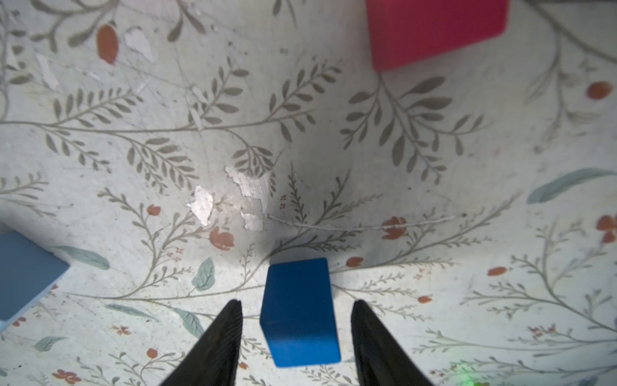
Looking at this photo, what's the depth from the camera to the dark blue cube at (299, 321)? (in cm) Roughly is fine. 8 centimeters
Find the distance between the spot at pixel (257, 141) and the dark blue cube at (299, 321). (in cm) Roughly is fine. 7 centimeters
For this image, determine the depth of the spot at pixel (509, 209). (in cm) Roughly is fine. 9 centimeters
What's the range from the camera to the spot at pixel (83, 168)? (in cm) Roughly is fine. 9 centimeters
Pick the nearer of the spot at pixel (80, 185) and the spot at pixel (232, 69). The spot at pixel (232, 69)
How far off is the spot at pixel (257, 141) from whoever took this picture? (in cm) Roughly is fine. 8 centimeters
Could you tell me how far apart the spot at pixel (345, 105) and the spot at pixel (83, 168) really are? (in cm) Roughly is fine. 11 centimeters
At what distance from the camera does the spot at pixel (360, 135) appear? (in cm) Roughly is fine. 8 centimeters
